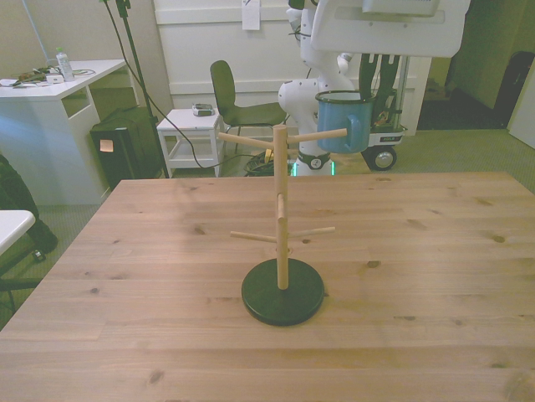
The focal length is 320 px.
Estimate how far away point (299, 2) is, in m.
0.814
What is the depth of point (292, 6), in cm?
83.5
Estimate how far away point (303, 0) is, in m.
0.810
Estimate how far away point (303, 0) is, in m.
0.811
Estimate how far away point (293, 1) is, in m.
0.815
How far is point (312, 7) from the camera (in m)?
0.835
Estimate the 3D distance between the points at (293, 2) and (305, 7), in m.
0.035
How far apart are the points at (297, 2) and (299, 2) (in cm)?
0.7
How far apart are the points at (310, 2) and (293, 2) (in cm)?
4.2
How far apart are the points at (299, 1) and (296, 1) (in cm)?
0.8
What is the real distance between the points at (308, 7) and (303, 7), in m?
0.013
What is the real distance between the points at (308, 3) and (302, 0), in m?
0.022
